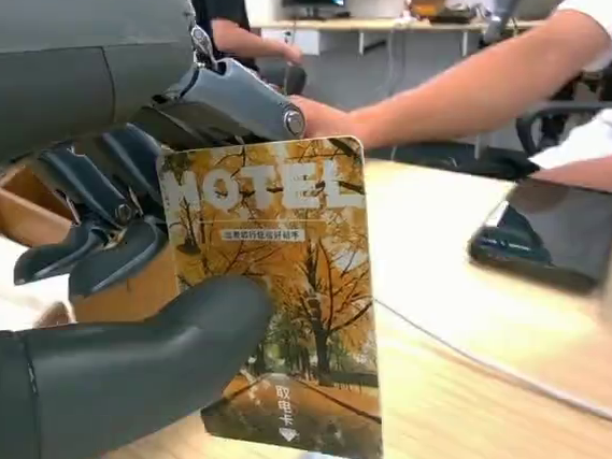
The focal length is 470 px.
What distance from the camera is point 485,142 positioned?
9.085 feet

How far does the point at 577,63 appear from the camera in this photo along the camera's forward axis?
1.989ft

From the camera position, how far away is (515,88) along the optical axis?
581mm

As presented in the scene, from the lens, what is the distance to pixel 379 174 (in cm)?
51.3

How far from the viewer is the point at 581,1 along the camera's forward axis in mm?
611

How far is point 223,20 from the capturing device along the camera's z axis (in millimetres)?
1722

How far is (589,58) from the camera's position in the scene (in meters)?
0.609

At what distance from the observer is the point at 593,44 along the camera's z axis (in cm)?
60.2

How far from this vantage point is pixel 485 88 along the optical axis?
22.32 inches
